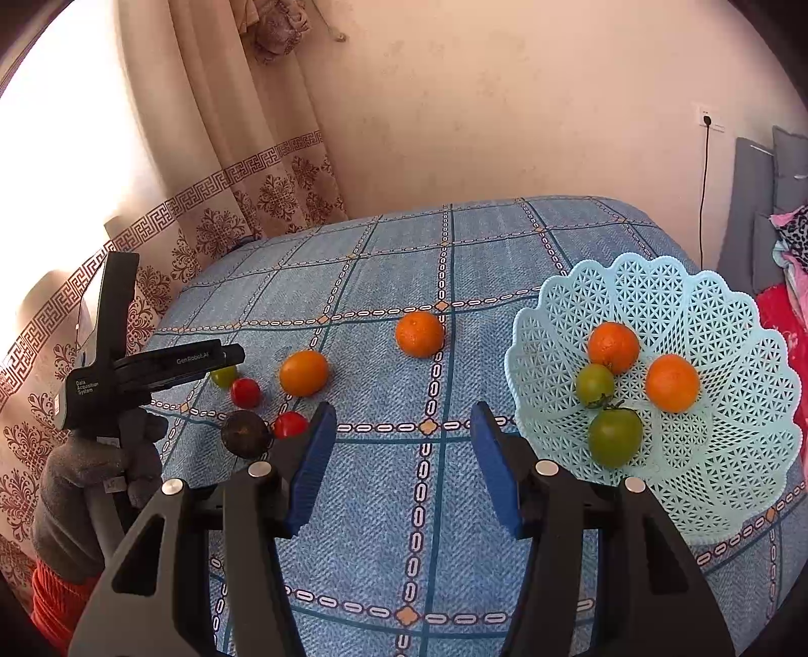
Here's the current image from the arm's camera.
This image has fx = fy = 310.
The red tomato near (x=245, y=393) is how far from the round orange near (x=419, y=331)? Answer in mm. Answer in JSON.
Answer: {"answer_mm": 161}
will need to grip the round orange near (x=419, y=331), how wide is it
Answer in mm. Answer in JSON.
Answer: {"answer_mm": 38}
Work out how far the round orange near (x=419, y=331) is from the camera's viewpoint. Answer in mm. Answer in JSON.
Answer: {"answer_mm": 241}
